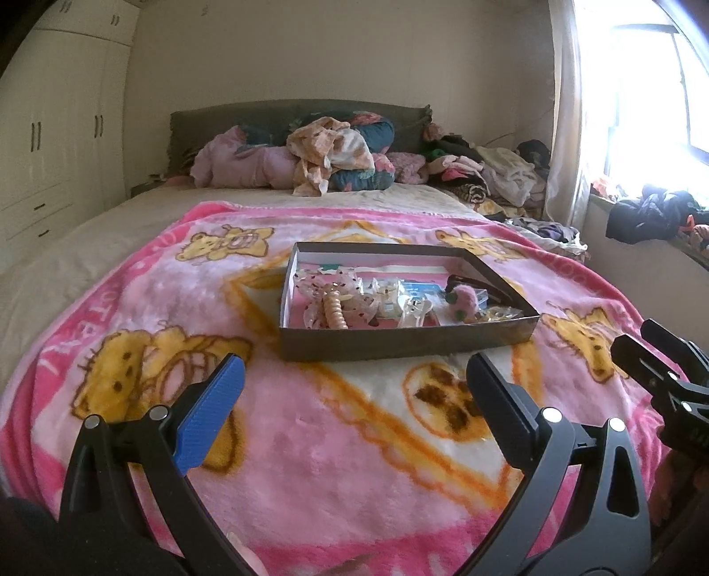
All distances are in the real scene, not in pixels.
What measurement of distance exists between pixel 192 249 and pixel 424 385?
49.2 centimetres

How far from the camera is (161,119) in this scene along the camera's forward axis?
1.680 metres

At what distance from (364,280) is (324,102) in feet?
6.510

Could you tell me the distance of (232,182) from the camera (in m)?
1.248

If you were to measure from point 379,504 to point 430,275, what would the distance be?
355mm

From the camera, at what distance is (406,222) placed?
72.9 cm

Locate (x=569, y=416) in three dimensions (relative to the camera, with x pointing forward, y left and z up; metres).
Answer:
(0.181, -0.213, -0.133)

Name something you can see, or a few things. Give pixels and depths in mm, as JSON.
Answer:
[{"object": "box", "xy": [399, 344], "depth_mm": 250}]

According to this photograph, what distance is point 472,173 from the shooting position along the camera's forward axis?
152.0cm

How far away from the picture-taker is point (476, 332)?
26.0 cm

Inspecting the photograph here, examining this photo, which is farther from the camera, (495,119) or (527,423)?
(495,119)

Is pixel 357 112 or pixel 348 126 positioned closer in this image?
pixel 348 126

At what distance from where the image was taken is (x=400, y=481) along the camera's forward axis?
0.147 m

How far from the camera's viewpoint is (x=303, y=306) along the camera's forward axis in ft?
1.078

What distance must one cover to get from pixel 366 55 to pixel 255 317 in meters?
2.358

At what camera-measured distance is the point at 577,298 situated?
37.9 cm

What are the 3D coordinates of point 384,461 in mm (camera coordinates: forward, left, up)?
(162, -22, -126)

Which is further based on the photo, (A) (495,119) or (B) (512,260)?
(A) (495,119)
